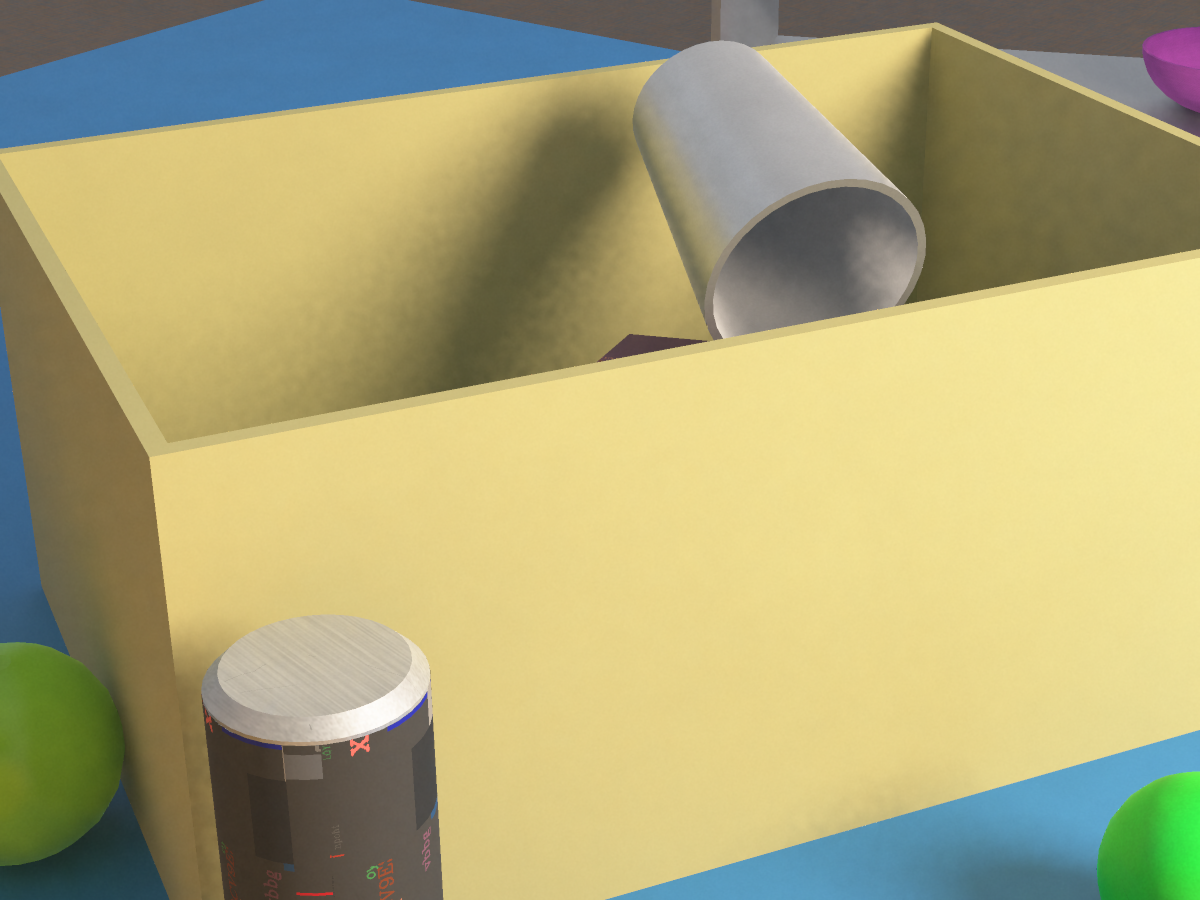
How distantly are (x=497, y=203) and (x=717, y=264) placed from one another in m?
0.15

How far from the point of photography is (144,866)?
64.7cm

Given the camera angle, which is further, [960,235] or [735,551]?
[960,235]

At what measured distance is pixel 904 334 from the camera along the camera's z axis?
59.0 centimetres

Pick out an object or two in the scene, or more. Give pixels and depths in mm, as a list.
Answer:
- cup (748, 166): 691 mm

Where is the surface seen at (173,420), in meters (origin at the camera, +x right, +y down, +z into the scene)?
(-0.158, -0.011, 0.791)

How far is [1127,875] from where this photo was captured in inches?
22.66

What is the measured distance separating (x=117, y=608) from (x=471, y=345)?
245 millimetres

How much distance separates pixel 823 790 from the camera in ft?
2.12

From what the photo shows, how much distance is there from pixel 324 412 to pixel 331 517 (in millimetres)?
279

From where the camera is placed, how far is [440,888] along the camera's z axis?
521 mm

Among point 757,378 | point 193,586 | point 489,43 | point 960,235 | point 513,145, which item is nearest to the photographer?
point 193,586

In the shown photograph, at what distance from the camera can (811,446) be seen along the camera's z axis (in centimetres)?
59.3

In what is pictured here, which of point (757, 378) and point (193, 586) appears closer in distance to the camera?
point (193, 586)

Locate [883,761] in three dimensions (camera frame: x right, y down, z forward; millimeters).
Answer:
(87, 95, 653)

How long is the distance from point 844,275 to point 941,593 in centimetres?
14.9

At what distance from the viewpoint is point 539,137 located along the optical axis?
0.81 metres

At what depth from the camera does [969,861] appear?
0.64 metres
